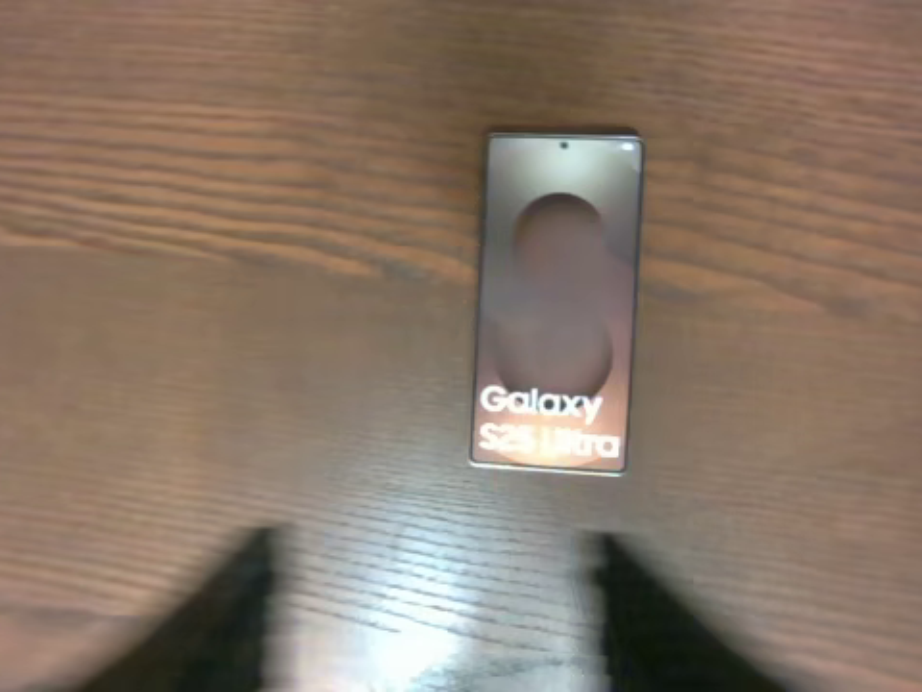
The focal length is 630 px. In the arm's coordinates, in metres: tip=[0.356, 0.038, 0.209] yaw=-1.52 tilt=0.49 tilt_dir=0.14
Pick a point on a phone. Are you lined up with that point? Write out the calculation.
Phone: pixel (565, 179)
Spot straight below the gripper: (468, 428)
Error right in the image ≈ 0.046 m
Error up in the image ≈ 0.123 m
Image right, in the arm's axes = (cos(yaw), sin(yaw)) = (cos(-1.52), sin(-1.52)) = (0.051, -0.999)
Image up, in the arm's axes = (-sin(yaw), cos(yaw)) = (0.999, 0.051)
Move = error right · image right + error up · image up = 0.046 · (0.051, -0.999) + 0.123 · (0.999, 0.051) = (0.125, -0.040) m
Goal = tip + move = (0.356, 0.038) + (0.125, -0.040) = (0.481, -0.002) m
Distance to move = √(0.125² + (-0.040)²) = 0.131 m
Lined up (within 0.02 m)? 0.131 ≥ 0.02, so no
